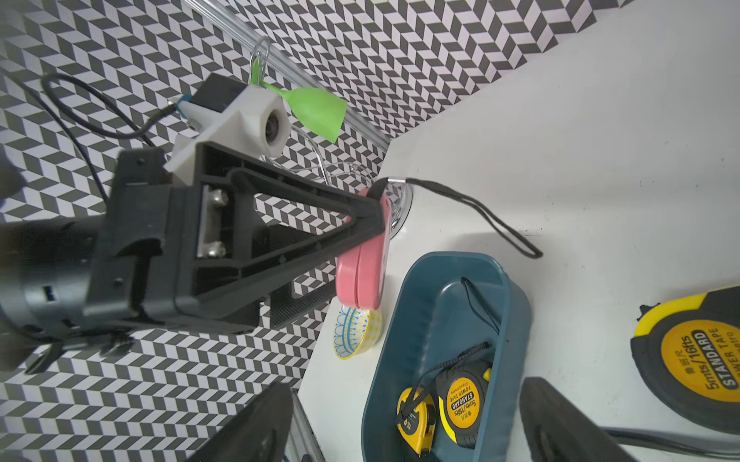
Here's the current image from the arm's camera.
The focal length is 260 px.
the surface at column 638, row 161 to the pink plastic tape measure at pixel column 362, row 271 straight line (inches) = 11.1
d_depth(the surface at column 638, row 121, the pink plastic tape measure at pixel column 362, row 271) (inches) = 4.7
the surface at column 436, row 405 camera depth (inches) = 11.9
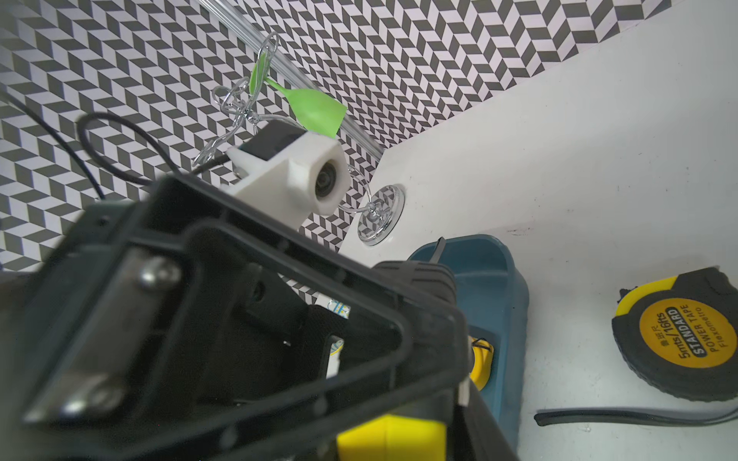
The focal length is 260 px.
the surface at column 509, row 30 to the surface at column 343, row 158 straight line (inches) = 17.1
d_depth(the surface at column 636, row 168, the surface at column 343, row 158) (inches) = 4.5
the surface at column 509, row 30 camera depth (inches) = 15.8
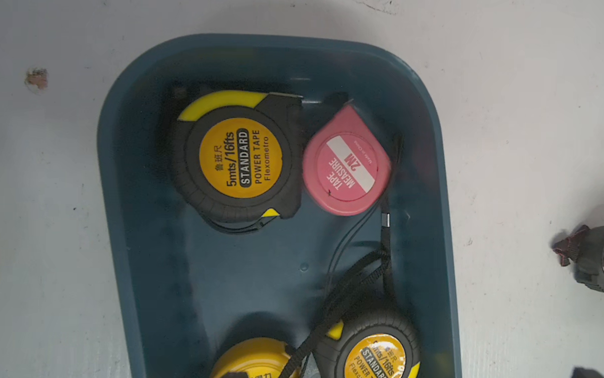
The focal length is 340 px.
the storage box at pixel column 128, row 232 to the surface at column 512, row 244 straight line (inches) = 11.7
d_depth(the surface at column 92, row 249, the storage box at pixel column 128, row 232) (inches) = 2.3
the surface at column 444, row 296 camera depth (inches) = 8.2
